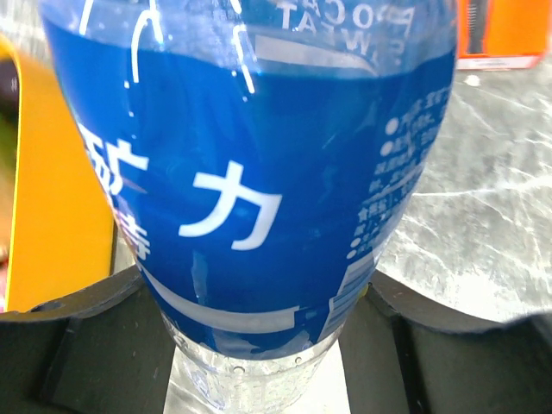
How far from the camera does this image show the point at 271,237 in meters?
0.055

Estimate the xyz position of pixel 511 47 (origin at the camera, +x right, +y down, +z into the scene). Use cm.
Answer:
(16.5, -11.3, 23.3)

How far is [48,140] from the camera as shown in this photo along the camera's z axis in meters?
0.271

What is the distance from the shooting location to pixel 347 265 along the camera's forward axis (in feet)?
0.215

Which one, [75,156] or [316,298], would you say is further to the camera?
[75,156]

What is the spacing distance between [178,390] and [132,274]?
0.279m

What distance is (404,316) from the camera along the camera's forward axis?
0.069m

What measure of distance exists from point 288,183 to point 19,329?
0.146 feet

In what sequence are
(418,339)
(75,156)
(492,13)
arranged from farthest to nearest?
1. (75,156)
2. (492,13)
3. (418,339)

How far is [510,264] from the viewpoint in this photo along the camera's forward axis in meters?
0.247

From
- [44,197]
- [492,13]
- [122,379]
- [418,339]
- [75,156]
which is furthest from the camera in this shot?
[75,156]

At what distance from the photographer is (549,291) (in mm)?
239

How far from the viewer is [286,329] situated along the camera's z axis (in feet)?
0.241

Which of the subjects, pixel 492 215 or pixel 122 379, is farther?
pixel 492 215

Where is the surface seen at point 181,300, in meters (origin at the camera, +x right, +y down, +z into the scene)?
(-0.020, 0.019, 0.071)

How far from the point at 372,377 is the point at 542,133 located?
0.819 feet

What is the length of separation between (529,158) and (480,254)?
0.257 feet

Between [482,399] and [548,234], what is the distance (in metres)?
0.260

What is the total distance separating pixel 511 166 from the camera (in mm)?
249

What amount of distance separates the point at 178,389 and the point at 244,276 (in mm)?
329

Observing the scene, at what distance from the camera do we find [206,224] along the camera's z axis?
54 millimetres

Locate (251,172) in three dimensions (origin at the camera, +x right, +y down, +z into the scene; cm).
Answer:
(-0.3, -0.5, 4.8)
